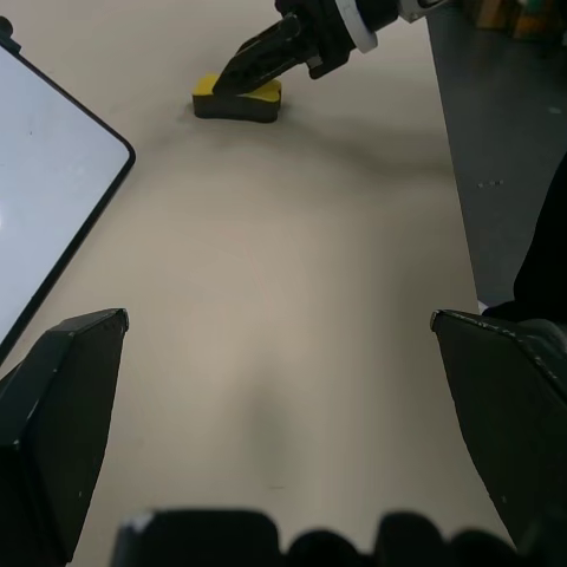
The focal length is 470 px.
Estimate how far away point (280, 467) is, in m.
0.175
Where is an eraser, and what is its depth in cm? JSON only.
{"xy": [238, 102], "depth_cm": 35.2}
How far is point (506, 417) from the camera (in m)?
0.076
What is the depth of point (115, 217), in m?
0.279
